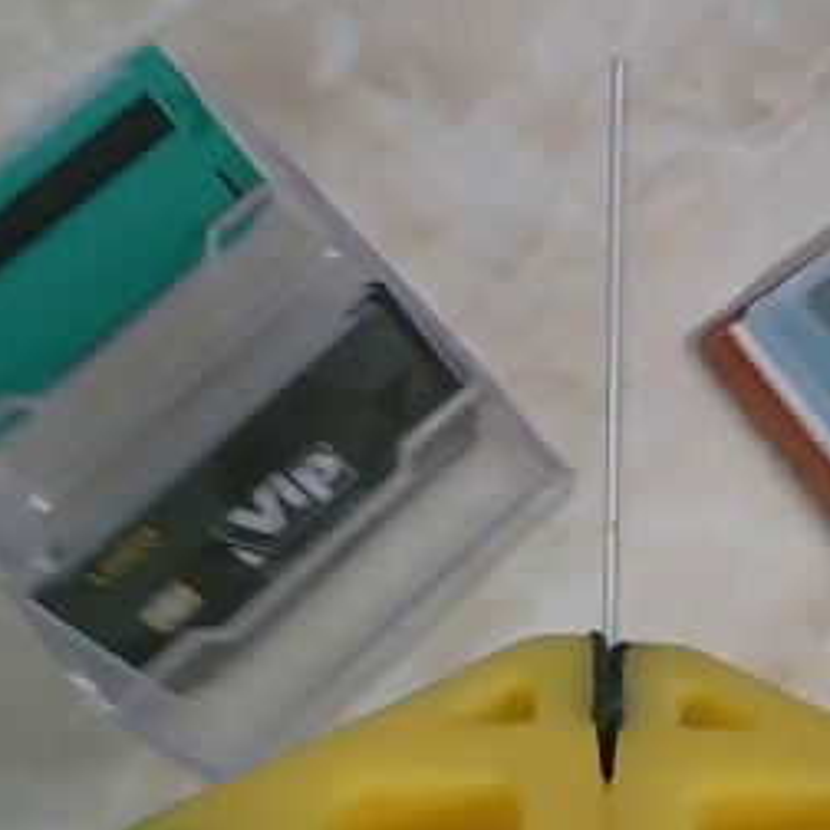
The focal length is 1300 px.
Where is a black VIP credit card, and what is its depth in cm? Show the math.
Pixel: (304, 462)
Opposite edges: (99, 644), (429, 341)
Size in pixels = √((429 − 99)² + (644 − 341)²) = 448 px
Actual size ≈ 9.3 cm
Depth = focal length × actual size ÷ size in pixels = 1300 × 9.3 ÷ 448 = 27.0 cm
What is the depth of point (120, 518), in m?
0.263
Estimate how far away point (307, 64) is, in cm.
37.4
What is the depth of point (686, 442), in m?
0.312
